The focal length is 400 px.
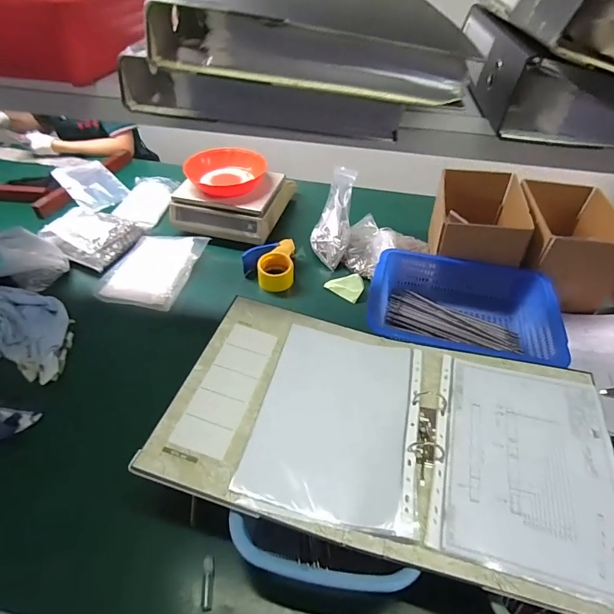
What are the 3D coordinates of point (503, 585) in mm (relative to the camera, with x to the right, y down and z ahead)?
(215, 305, 438)

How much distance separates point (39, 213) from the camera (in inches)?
41.97

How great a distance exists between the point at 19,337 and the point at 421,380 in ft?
2.47

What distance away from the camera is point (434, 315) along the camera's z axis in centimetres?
86.0

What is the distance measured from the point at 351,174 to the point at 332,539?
709 mm

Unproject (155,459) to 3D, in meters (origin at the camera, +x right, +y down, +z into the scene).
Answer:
(-0.197, 0.197, 0.518)

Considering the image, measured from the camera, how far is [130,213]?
1094 mm

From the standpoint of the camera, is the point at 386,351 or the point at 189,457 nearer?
the point at 189,457

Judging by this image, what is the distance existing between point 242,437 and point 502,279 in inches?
25.51

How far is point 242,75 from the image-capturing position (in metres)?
0.36

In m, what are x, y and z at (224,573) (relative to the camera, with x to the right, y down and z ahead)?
(-0.110, 0.354, 0.532)

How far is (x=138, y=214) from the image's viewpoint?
109.4 centimetres

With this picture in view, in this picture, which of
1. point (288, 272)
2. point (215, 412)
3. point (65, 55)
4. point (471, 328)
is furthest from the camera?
point (288, 272)

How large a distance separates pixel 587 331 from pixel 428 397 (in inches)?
18.98

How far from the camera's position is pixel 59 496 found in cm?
67.4

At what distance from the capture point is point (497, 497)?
50.6 centimetres

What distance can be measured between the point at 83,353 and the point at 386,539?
655 millimetres

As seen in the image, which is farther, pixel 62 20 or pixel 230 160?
pixel 230 160

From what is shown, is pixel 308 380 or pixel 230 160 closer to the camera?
pixel 308 380

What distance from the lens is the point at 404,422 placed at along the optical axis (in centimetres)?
57.8

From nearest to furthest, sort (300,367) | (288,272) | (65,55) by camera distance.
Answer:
(65,55) → (300,367) → (288,272)

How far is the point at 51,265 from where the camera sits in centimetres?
90.4

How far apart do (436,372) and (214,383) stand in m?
0.35
